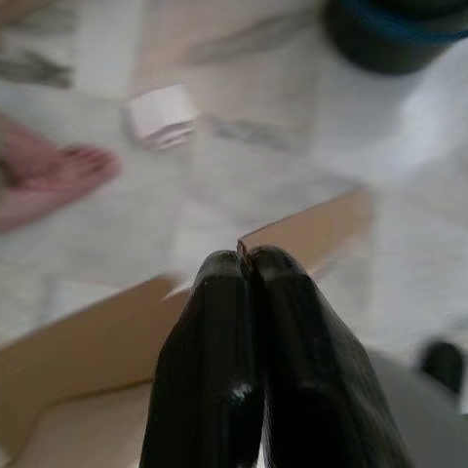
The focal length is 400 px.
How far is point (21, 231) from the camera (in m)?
0.791
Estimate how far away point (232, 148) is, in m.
0.693
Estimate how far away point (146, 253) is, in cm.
69.3
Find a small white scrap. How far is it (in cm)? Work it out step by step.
Pixel: (164, 114)
Opposite edges: (133, 128), (194, 107)
Size in pixels = sqrt((194 - 133)**2 + (128 - 107)**2) = 65 px
Physical size ~ 11.5 cm
Distance from the camera = focal length * physical size / size in pixels = 400 * 11.5 / 65 = 70.8 cm
